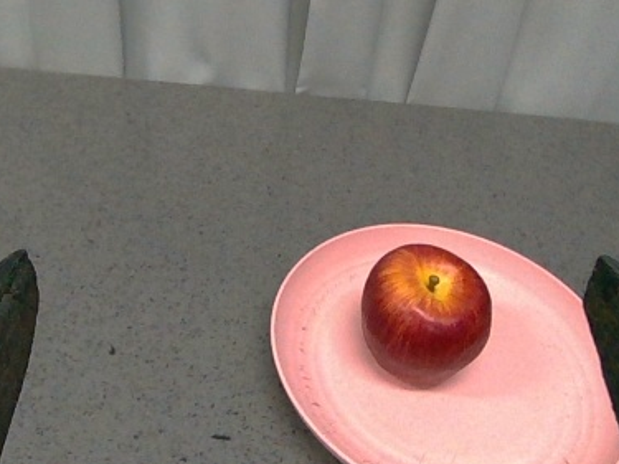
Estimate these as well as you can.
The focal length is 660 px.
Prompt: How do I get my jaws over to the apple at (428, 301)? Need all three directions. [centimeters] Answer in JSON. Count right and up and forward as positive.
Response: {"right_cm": 9.9, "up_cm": -20.3, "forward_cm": 21.6}

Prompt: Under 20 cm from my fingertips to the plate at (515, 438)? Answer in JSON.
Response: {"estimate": false}

